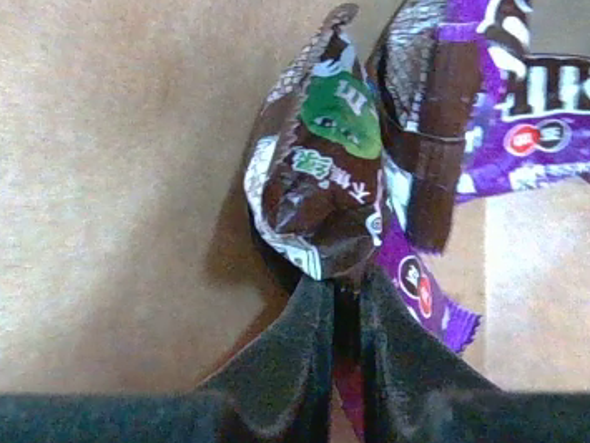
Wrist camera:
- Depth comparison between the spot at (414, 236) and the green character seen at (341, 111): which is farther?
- the spot at (414, 236)
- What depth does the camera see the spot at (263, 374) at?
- around 0.086 m
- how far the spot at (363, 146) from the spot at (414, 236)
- around 0.032 m
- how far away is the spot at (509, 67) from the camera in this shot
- around 0.151 m
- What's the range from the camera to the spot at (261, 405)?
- around 0.074 m
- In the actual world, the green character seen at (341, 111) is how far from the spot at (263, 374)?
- around 0.064 m
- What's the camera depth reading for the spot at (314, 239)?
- around 0.124 m
